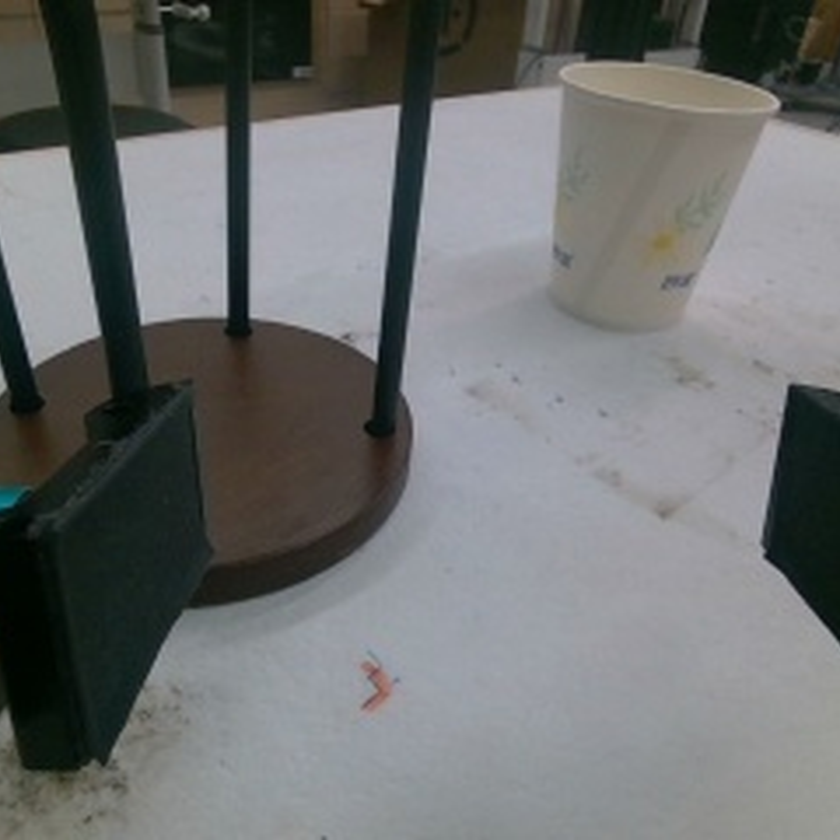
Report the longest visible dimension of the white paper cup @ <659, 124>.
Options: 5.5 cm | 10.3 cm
10.3 cm
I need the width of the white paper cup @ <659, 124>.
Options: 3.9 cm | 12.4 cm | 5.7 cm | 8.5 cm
5.7 cm
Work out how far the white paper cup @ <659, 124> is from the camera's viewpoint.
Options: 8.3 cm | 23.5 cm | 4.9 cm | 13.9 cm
23.5 cm
